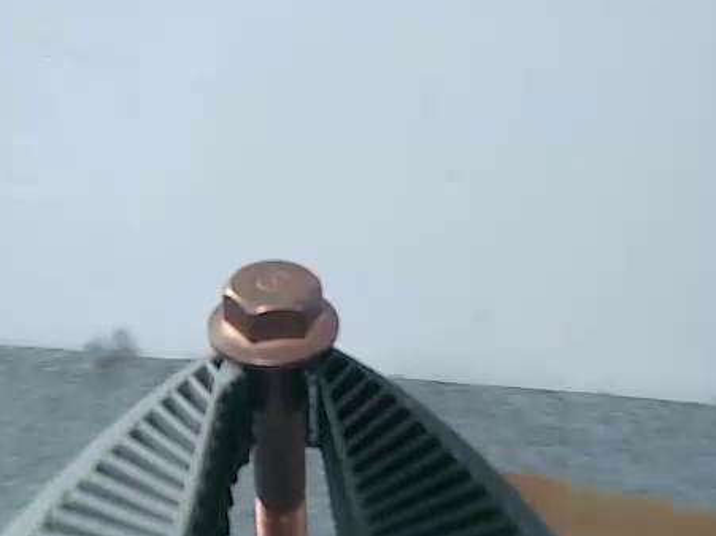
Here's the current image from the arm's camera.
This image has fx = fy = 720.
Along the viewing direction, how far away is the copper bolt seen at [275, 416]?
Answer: The copper bolt seen at [275, 416] appears at a camera distance of 12.0 cm.
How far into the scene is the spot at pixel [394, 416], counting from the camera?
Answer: The spot at pixel [394, 416] has a depth from the camera of 10.2 cm.
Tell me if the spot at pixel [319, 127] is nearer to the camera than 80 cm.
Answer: yes
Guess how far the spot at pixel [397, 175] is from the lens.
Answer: The spot at pixel [397, 175] is at a depth of 36.8 cm.
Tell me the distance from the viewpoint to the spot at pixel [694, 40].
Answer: Seen from the camera, the spot at pixel [694, 40] lies at a depth of 33.9 cm.
